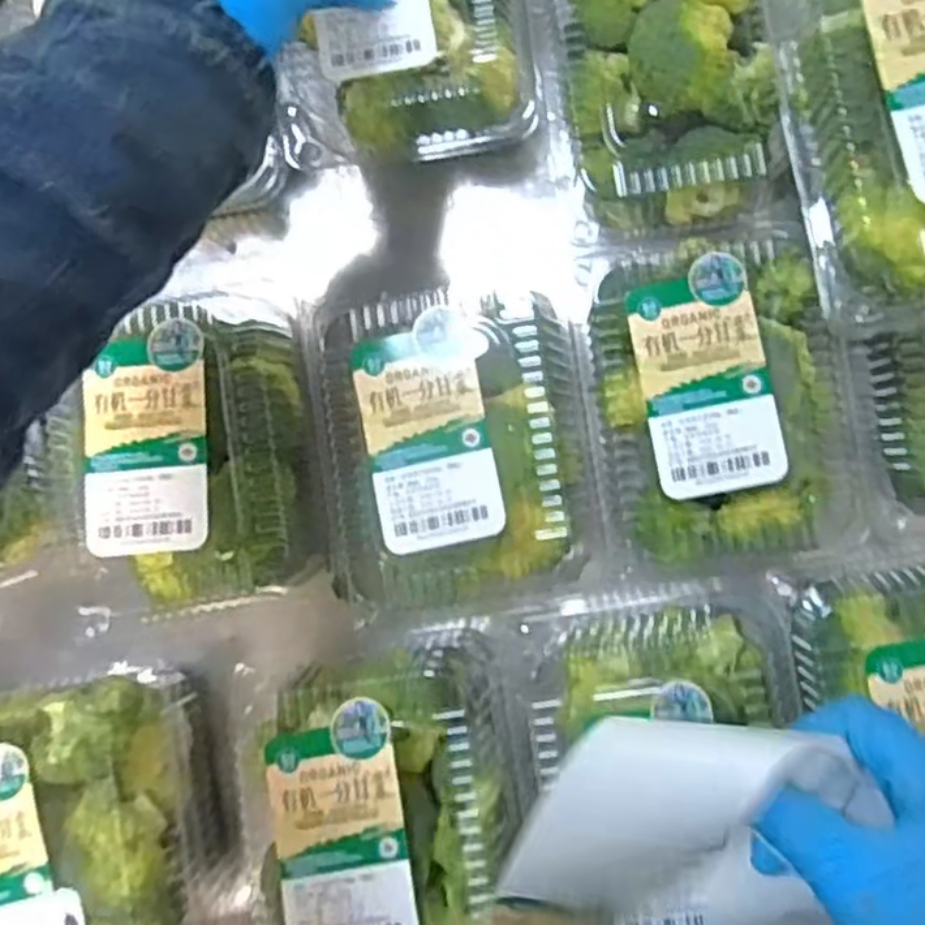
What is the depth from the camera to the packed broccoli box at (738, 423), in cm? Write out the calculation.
Edges: (699, 240), (740, 564)
Physical size across the line of sight ≈ 16.7 cm
Size in the image = √((740 − 699)² + (564 − 240)²) = 327 px
Focal length ≈ 880 px
Distance = focal length × physical size / size in the image = 880 × 16.7 / 327 = 44.9 cm
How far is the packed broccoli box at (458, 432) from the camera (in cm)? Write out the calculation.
Edges: (441, 290), (441, 609)
Physical size across the line of sight ≈ 16.2 cm
Size in the image = 609 − 290 = 319 px
Distance = focal length × physical size / size in the image = 880 × 16.2 / 319 = 44.7 cm
